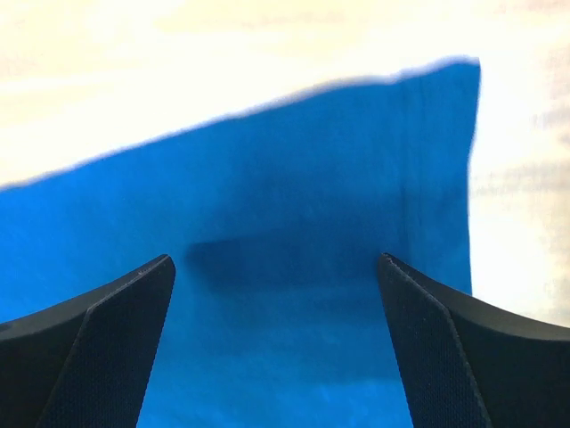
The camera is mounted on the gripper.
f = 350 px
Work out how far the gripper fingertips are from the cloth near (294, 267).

1.8 cm.

